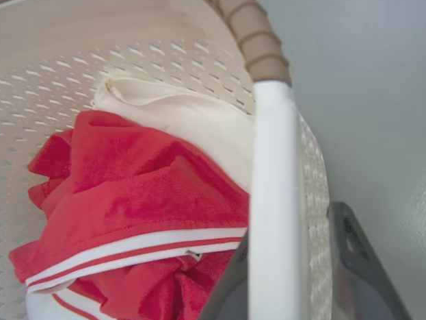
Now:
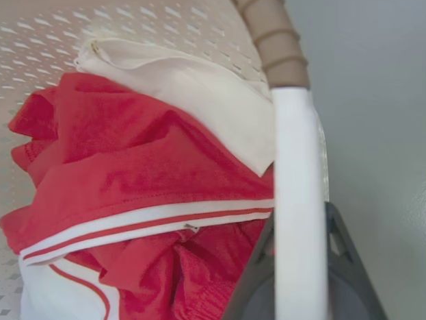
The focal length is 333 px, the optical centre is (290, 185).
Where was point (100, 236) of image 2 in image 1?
moved
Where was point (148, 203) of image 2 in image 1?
moved
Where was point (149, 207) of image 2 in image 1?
moved
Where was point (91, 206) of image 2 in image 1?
moved
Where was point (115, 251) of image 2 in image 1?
moved
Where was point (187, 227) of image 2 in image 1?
moved
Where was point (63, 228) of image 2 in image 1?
moved
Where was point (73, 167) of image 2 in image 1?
moved
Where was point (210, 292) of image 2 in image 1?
out of view
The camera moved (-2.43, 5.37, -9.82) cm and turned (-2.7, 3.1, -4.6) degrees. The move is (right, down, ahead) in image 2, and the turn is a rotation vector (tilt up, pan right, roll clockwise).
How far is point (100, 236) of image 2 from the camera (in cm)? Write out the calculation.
Same point in image 1: it moved, so can't triangulate
Estimated depth ≈ 16.1 cm
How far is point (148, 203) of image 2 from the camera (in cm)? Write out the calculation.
Same point in image 1: it moved, so can't triangulate
Estimated depth ≈ 16.4 cm
